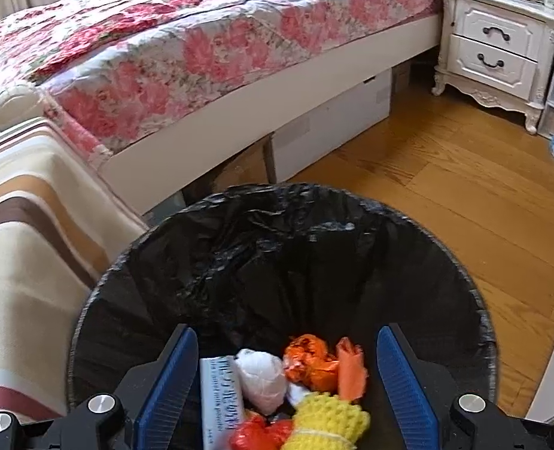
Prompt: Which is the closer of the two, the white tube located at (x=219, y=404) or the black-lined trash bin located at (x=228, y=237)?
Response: Looks like the white tube.

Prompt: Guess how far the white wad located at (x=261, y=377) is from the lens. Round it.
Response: Looks like 11 in.

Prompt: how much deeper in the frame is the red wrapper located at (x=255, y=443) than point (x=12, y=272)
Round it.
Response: 2 in.

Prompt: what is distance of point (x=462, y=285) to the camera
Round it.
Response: I'd estimate 8 in.

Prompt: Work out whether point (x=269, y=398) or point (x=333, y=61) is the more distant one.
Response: point (x=333, y=61)

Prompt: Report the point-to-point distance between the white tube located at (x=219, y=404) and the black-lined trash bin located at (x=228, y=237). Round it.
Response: Around 5 in, point to point.

